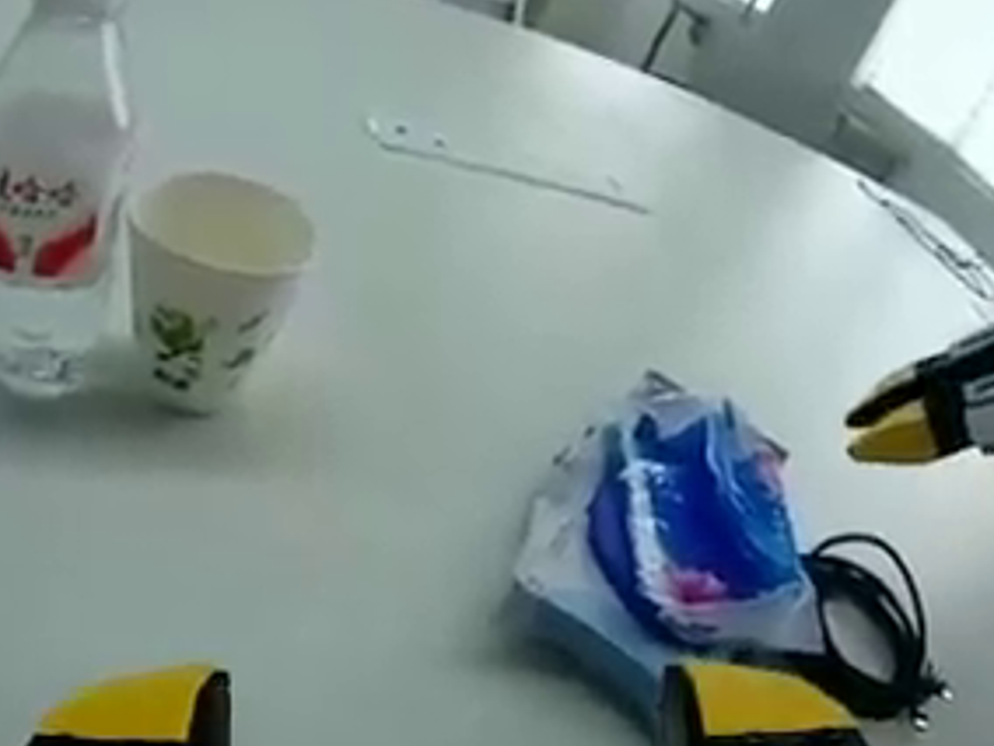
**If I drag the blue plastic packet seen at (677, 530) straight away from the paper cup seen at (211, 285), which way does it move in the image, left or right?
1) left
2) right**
2

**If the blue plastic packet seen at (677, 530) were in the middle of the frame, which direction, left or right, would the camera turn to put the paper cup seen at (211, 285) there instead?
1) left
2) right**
1

